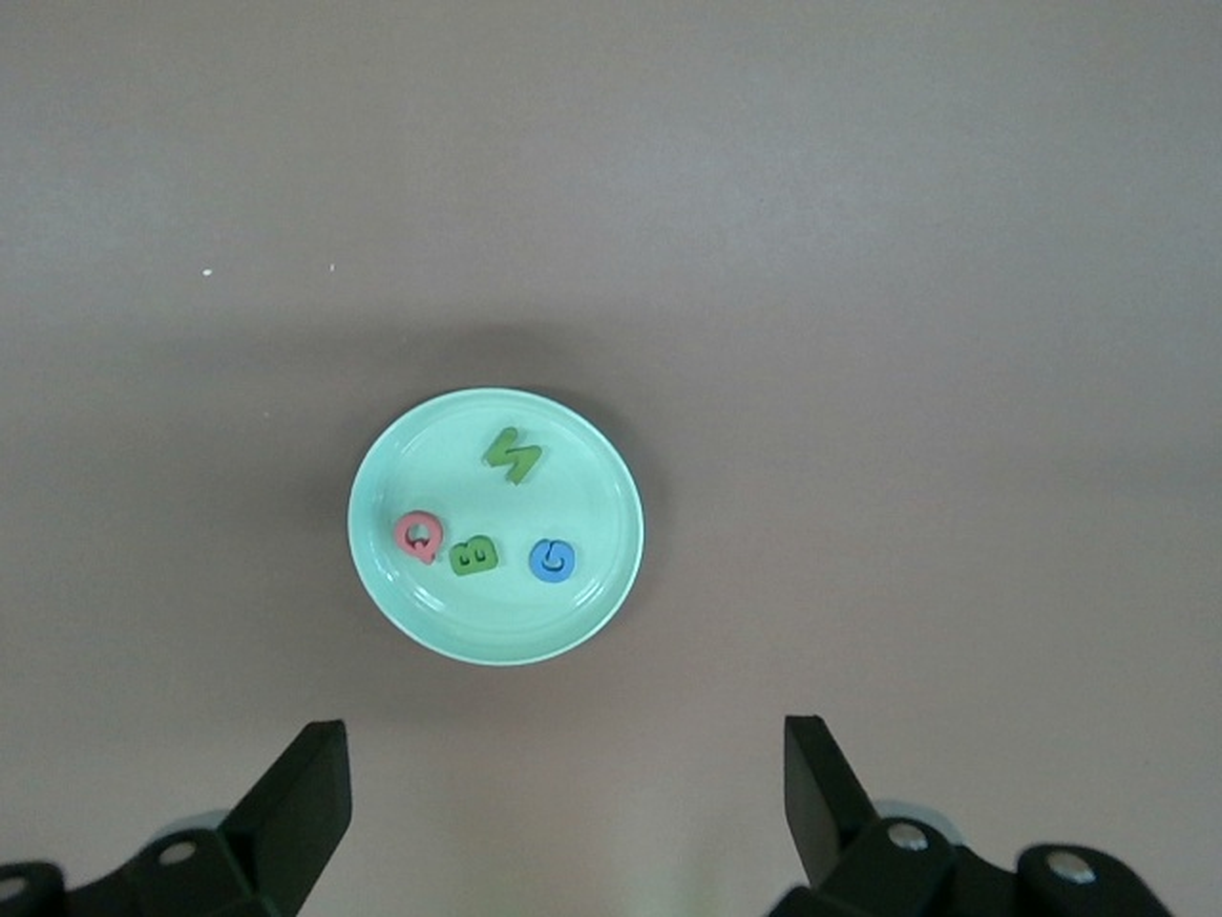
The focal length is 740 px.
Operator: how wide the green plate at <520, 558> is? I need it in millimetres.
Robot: Roughly 198 millimetres.
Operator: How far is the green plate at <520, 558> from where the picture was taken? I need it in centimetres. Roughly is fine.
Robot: Roughly 52 centimetres.
